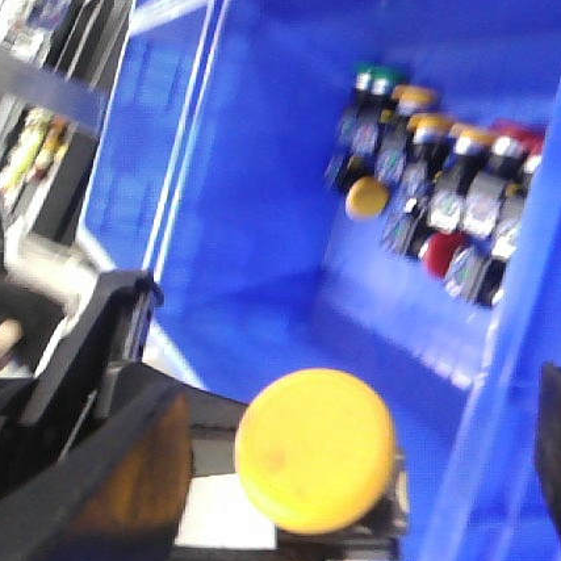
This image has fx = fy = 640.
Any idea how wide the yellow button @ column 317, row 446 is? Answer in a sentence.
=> The yellow button @ column 317, row 446 is roughly 3.4 centimeters across.
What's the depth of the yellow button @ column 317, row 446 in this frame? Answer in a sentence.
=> The estimated depth of the yellow button @ column 317, row 446 from the camera is 13.9 centimeters.
